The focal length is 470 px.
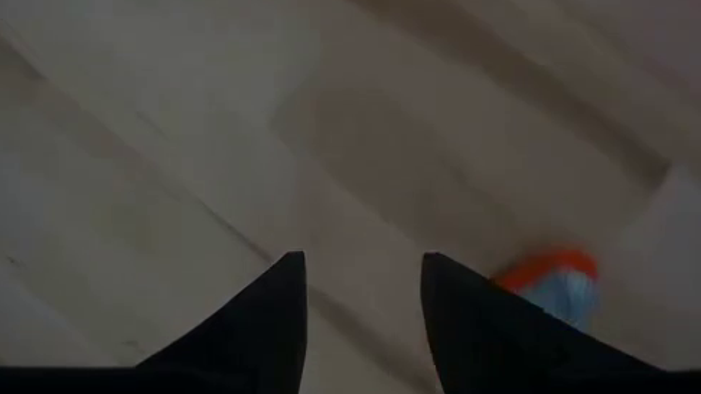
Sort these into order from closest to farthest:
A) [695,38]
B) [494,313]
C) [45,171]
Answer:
[494,313] → [695,38] → [45,171]

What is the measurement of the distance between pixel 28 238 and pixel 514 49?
24.9cm

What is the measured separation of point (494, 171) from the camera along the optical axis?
20.8 cm

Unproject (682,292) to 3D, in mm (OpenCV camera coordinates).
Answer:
(141, 40, 206)

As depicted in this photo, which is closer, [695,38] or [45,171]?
[695,38]

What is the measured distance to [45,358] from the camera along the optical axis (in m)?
0.232

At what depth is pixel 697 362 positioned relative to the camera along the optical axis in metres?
0.208

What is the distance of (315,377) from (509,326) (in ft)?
0.557

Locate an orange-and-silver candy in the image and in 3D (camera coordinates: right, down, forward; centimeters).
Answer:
(548, 280), at (8.1, 3.4, 19.8)

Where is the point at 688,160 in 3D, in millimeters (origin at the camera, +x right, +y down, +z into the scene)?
(141, -15, 202)

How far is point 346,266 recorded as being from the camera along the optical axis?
0.710ft

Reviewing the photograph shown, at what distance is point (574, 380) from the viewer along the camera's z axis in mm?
55

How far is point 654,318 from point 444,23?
0.155 m

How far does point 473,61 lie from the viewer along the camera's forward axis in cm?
20.5

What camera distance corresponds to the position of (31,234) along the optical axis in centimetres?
22.7

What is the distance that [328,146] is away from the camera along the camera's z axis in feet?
0.697

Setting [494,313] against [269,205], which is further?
[269,205]

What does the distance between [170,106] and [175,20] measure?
0.130 ft
